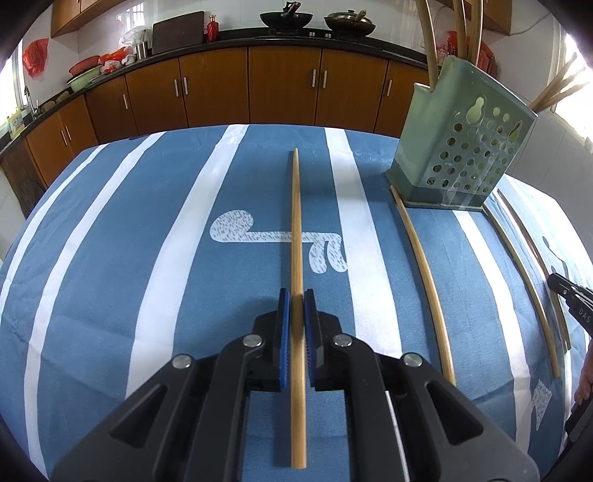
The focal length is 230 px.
1. Can you tell if the surface at <300, 128> is more than 10 cm away from the camera?
Options: No | Yes
Yes
2. Is the green perforated utensil holder seen at <463, 148> nearer to the camera than the surface at <409, 80>, or the other way round?
Options: the surface at <409, 80> | the green perforated utensil holder seen at <463, 148>
the green perforated utensil holder seen at <463, 148>
3. Compared with the surface at <465, 107>, is the surface at <115, 177> farther from the camera?
Options: No | Yes
Yes
4. Determine whether the bamboo chopstick seen at <297, 230> is located at a distance greater than 10 cm from the camera.
Options: Yes | No
Yes
5. From the camera, how far is the surface at <269, 250>?
Options: 14.9 cm | 23.6 cm | 9.4 cm
14.9 cm
6. How much distance separates the camera from the surface at <221, 270>?
Options: 8.3 cm | 13.7 cm | 5.0 cm | 3.1 cm
13.7 cm
7. Determine whether the surface at <457, 272> is located at a distance greater than 10 cm from the camera.
Options: No | Yes
Yes
